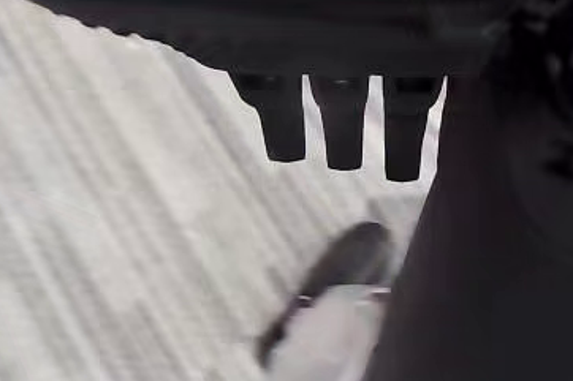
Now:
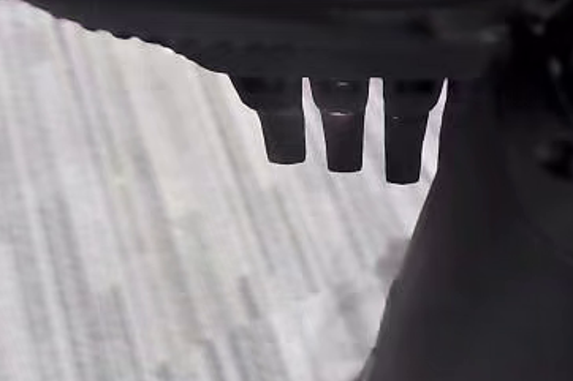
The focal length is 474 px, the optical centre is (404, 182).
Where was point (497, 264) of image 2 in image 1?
[472, 241]
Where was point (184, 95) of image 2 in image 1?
moved
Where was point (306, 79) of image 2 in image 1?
on the gripper
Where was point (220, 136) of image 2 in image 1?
moved
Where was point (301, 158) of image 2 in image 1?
on the gripper
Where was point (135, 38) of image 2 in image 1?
on the gripper
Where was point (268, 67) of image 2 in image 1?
on the gripper
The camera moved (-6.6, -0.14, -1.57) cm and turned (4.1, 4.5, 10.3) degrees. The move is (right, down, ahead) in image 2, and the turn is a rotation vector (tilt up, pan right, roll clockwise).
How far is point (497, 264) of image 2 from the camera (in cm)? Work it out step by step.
Same point in image 1: (472, 241)
Lens distortion: small
Corrected for the turn = (472, 241) rotated by (-4.1, -4.5, -10.3) degrees = (448, 265)
Parallax in x = 448 - 497 = -49 px
Pixels from centre = 448 - 404 = 44 px
Depth = (focal length * move right - pixels from centre * move ahead) / parallax = (474 * (-6.6) - 44 * (-1.57)) / (-49) = (-3128.4 - (-69.08)) / (-49) = -3059.32 / (-49) = 62.4 cm
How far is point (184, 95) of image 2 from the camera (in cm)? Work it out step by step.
Same point in image 1: it moved, so can't triangulate
Depth ≈ 6.6 cm
